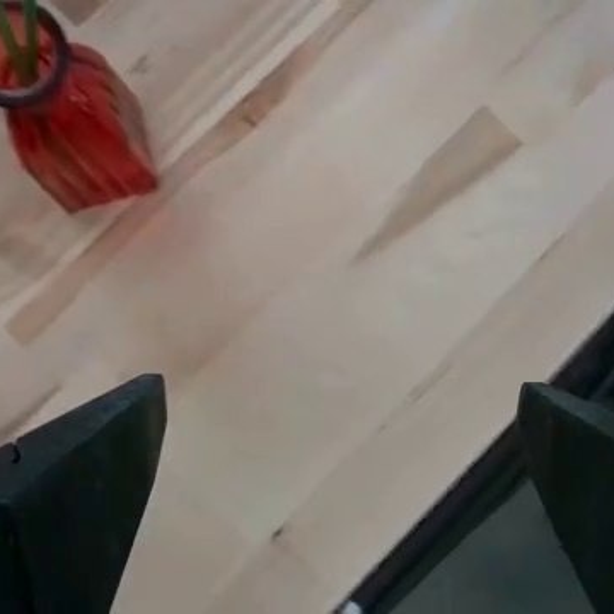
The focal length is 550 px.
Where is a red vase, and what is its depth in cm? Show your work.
Pixel: (75, 110)
Edge pixels: (10, 138), (109, 69)
Apparent span = √((109 - 10)² + (138 - 69)²) = 121 px
True span ≈ 5.0 cm
Depth = focal length · true span / apparent span = 550 · 5.0 / 121 = 22.7 cm
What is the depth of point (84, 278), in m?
0.290
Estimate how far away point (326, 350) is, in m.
0.298
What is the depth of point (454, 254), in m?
0.304
